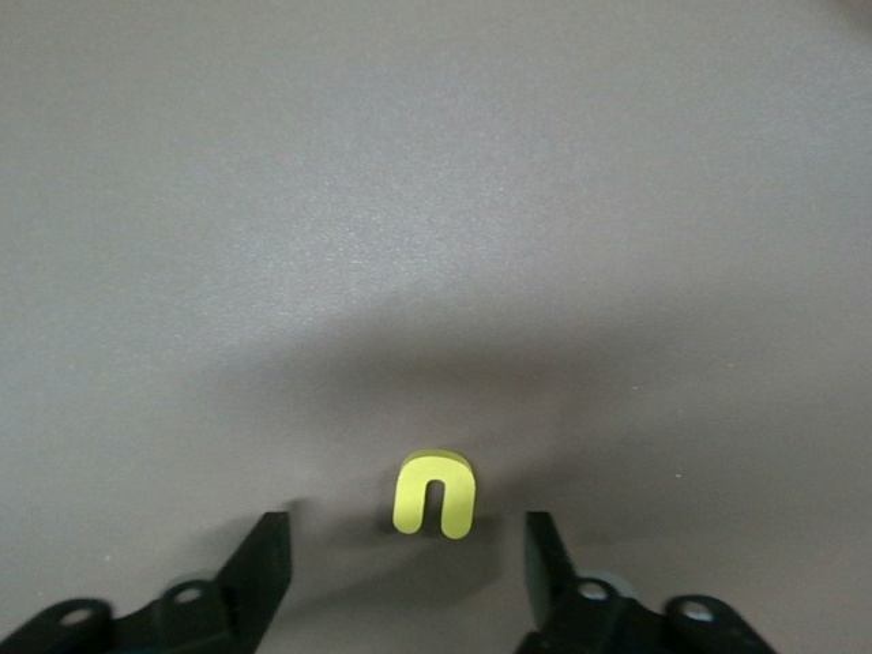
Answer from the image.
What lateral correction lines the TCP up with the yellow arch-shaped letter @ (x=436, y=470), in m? Right 0.009 m.
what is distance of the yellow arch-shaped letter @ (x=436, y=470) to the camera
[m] 0.156 m.
